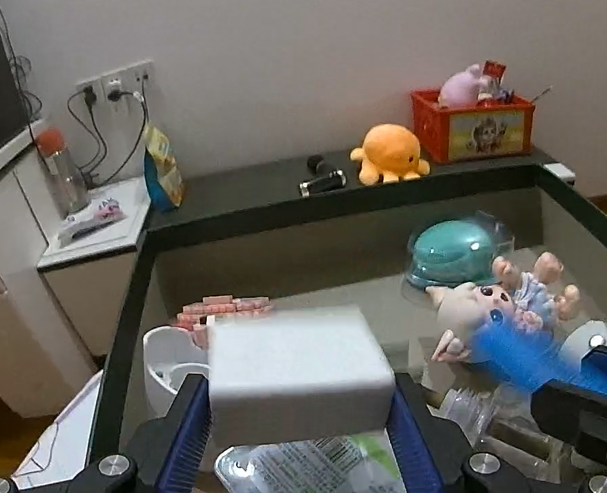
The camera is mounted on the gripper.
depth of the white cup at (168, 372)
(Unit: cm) 16.4 cm
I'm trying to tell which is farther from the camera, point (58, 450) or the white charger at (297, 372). point (58, 450)
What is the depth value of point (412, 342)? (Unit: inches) 8.7 in
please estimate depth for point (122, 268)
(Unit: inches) 36.9 in
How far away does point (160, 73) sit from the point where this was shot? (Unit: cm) 106.9 cm
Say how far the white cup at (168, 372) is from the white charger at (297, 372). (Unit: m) 0.085 m
